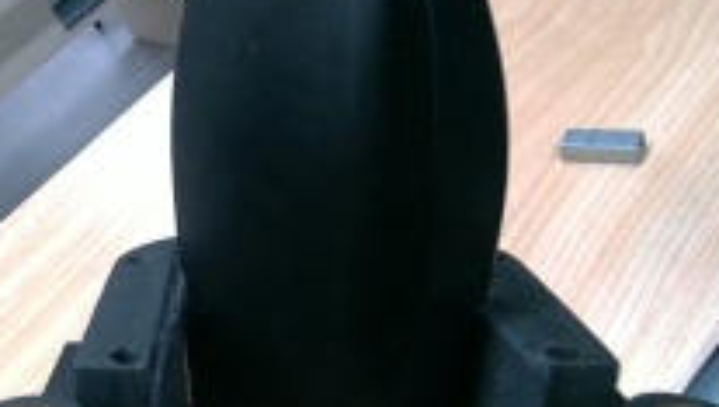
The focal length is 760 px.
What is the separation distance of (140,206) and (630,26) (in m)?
0.30

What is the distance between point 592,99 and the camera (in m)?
0.41

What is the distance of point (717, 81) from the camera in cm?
39.5

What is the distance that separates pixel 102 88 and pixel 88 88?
0.06 metres

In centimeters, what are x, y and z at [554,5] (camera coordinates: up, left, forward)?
(11.8, -11.3, 48.9)

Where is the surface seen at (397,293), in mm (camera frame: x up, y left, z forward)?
(-9, -3, 72)

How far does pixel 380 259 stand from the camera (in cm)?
7.1

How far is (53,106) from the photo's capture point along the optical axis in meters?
2.02

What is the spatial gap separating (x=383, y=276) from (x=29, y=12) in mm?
1570

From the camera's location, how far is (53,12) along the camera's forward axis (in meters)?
1.48

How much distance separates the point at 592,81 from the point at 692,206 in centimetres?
10.5

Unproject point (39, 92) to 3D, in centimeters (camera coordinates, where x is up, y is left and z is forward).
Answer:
(33.1, 94.0, 212.5)

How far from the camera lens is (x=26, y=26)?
56.96 inches

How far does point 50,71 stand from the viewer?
2202 mm

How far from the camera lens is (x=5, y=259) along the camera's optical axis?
49.1 cm

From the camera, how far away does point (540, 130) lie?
0.41 m
